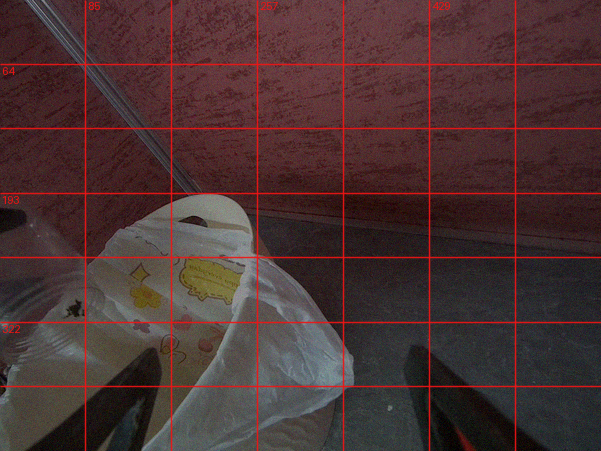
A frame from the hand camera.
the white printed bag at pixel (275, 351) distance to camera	186 mm
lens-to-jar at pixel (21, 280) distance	154 mm
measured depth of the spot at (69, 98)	565 mm
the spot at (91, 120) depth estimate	607 mm
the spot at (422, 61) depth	320 mm
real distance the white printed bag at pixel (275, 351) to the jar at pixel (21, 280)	179 mm
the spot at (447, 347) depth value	378 mm
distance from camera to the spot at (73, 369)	245 mm
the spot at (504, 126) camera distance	340 mm
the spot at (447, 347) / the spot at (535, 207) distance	235 mm
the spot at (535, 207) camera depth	404 mm
